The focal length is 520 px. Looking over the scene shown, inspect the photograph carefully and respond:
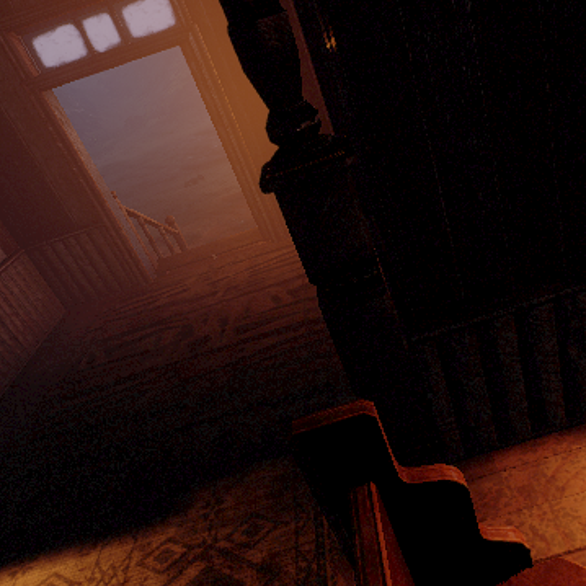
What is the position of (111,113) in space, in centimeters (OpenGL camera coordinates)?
(-1131, 1149, -3725)

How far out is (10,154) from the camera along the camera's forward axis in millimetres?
6007

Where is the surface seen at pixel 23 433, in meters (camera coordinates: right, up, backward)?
(-2.10, -1.15, -4.51)

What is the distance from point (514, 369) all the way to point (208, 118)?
27132 mm

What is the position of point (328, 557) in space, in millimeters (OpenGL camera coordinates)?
(182, -1253, -2384)

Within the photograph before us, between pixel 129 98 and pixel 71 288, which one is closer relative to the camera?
pixel 71 288

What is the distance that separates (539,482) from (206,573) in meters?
1.69

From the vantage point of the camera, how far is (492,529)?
1.47 meters

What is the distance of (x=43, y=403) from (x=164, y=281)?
6.76ft

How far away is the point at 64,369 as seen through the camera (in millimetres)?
5295

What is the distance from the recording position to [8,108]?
5806 millimetres

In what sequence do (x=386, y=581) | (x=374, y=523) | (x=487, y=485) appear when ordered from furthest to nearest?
1. (x=487, y=485)
2. (x=374, y=523)
3. (x=386, y=581)

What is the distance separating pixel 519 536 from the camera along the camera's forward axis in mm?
1469

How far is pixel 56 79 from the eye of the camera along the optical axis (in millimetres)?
5587

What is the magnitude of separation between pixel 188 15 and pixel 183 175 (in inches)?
465

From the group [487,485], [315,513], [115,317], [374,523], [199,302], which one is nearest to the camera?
[374,523]

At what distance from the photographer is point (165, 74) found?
35519 millimetres

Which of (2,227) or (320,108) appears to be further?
(2,227)

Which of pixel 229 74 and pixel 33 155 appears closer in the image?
pixel 229 74

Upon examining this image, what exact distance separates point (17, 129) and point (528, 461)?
5.76m

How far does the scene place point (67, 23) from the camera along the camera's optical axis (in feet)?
192

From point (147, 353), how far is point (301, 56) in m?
3.29

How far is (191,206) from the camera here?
13189 mm
